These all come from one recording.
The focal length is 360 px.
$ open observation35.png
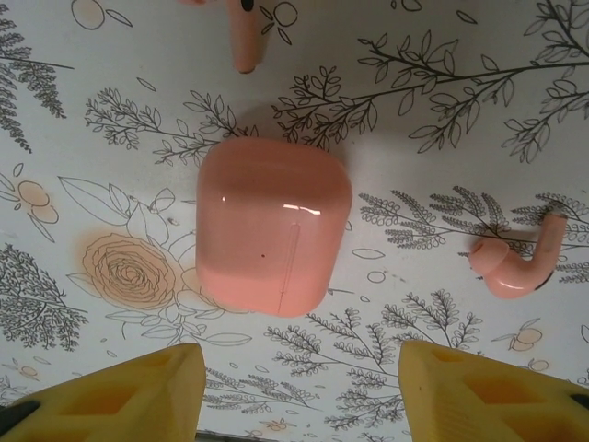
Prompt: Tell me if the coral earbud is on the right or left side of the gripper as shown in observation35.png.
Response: right

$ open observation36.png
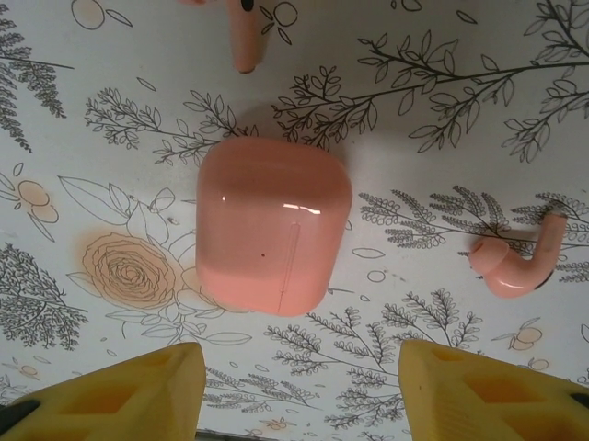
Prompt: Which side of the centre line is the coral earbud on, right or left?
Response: right

